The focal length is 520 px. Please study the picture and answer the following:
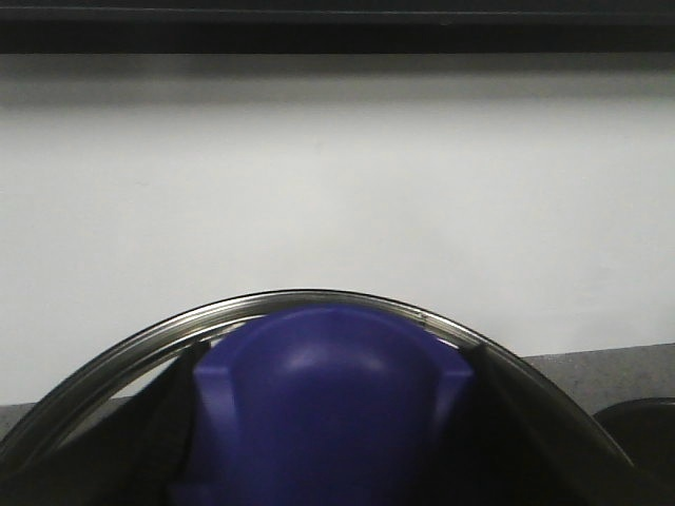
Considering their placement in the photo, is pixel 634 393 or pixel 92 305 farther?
pixel 634 393

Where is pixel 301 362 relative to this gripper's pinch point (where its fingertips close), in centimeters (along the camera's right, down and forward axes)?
(-0.7, -0.6, -0.6)

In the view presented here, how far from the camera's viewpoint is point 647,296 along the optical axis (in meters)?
0.503

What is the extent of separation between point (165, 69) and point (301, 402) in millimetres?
289

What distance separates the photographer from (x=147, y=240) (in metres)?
0.394

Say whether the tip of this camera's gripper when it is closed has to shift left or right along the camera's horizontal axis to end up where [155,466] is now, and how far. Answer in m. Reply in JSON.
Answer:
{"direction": "left", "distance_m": 0.028}

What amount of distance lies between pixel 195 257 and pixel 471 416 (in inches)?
13.15

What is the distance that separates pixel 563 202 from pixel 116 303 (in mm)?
373

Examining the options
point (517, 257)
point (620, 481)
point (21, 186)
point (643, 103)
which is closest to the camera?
point (620, 481)

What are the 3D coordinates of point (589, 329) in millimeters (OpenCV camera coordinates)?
(246, 95, 514)

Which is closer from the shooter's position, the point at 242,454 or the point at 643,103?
the point at 242,454

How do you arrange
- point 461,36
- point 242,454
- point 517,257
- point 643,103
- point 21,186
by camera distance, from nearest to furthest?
1. point 242,454
2. point 461,36
3. point 21,186
4. point 643,103
5. point 517,257

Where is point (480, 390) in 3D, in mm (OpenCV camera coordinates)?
(27, 30, 100)

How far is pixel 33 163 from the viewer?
1.157 feet

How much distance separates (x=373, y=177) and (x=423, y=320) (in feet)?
0.725

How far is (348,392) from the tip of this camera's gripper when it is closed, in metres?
0.008

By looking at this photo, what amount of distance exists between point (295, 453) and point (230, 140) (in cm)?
29.2

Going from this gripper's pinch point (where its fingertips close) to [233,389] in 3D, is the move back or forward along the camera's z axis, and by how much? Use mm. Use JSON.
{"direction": "back", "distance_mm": 18}

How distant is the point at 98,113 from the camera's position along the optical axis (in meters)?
0.344

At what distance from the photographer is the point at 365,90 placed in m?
0.364

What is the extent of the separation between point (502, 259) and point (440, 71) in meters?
0.178

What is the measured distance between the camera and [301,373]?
0.358ft

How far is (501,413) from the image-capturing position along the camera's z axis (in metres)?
0.091

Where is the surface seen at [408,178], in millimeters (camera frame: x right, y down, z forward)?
(55, -41, 402)

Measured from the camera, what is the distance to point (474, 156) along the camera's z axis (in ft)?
1.315

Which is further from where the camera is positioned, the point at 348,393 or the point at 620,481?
the point at 348,393

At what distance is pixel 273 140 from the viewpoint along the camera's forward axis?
0.371m
